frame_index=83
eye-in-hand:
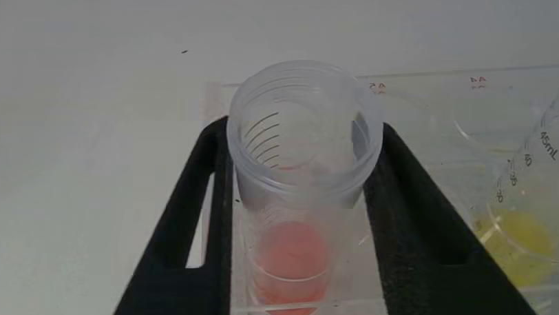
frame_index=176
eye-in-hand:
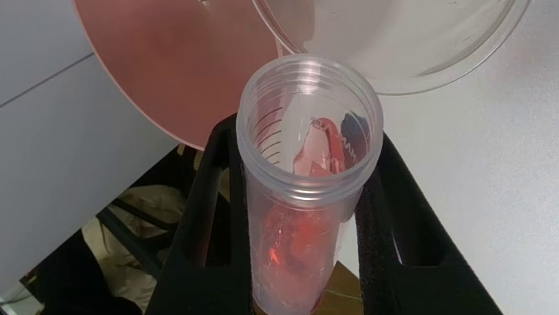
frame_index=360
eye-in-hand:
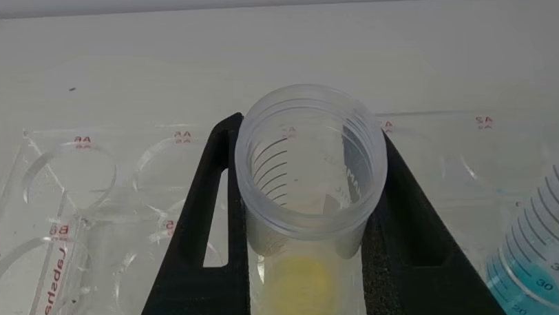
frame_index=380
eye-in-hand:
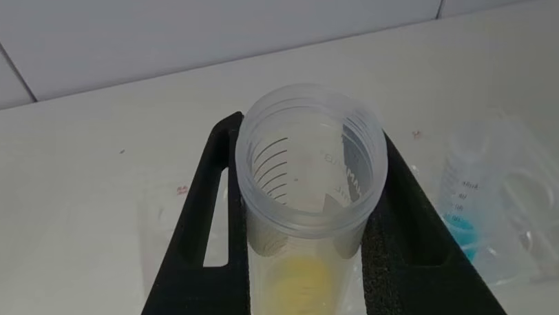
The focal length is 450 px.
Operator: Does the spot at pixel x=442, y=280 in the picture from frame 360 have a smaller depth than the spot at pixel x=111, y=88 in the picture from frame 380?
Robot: Yes
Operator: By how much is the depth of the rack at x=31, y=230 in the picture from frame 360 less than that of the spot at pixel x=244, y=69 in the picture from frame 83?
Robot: 0.053 m
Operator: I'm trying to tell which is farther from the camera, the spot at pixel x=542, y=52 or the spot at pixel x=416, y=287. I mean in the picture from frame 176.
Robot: The spot at pixel x=542, y=52
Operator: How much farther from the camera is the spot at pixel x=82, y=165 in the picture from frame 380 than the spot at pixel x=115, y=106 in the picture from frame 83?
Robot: 0.104 m
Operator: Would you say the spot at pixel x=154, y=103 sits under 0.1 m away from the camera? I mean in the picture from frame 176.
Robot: No
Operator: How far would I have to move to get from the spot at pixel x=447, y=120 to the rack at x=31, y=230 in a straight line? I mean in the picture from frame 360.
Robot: 0.234 m
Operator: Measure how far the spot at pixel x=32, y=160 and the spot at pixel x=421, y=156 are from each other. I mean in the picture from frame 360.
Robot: 0.216 m
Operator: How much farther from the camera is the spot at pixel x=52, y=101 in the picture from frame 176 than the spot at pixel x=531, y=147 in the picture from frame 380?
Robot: 0.060 m
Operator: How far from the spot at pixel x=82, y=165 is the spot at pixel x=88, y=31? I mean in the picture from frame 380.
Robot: 0.110 m
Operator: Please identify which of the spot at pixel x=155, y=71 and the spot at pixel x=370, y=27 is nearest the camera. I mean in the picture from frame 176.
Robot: The spot at pixel x=370, y=27
